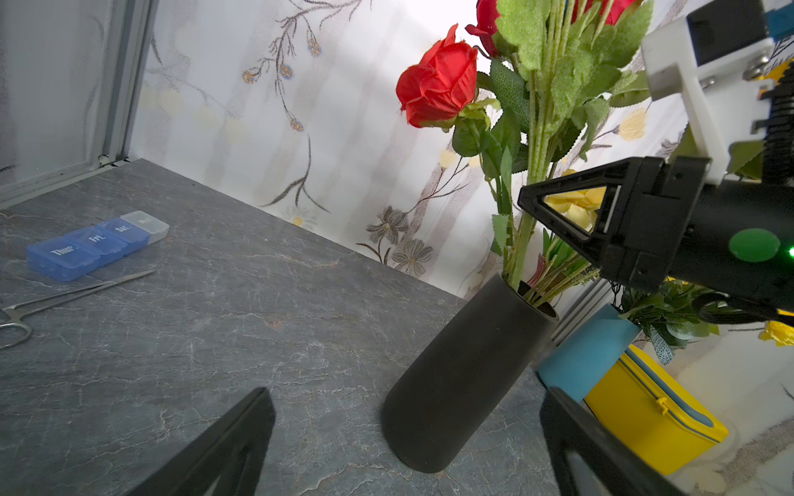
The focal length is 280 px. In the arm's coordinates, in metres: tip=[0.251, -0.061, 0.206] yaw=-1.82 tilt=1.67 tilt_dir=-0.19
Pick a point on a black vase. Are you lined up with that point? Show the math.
Black vase: pixel (463, 377)
Where the gripper would land, going straight down: below the picture
Gap right in the picture ≈ 0.110 m
Gap up in the picture ≈ 0.128 m
Picture right, in the arm's axes = (cos(yaw), sin(yaw)) = (cos(-1.82), sin(-1.82)) = (-0.247, -0.969)
Picture up, in the arm's axes = (-sin(yaw), cos(yaw)) = (0.969, -0.247)
Move = gap right × picture right + gap up × picture up = 0.110 × (-0.247, -0.969) + 0.128 × (0.969, -0.247) = (0.097, -0.138) m
Goal = tip + move = (0.251, -0.061) + (0.097, -0.138) = (0.348, -0.199) m
Distance to move = √(0.097² + (-0.138)²) = 0.169 m
Lined up (within 0.02 m)? 0.169 ≥ 0.02, so no
